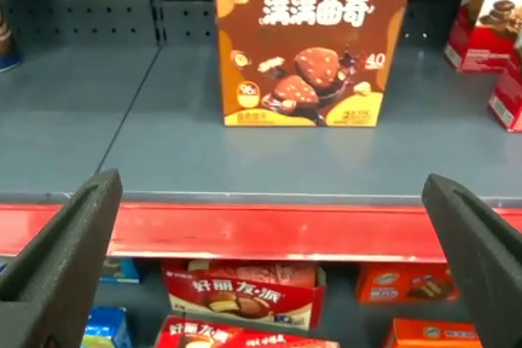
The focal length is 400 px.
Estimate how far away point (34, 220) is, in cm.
29.4
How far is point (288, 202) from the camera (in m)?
0.290
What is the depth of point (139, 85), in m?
0.430
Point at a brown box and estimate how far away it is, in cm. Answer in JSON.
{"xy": [309, 30], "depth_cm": 29.8}
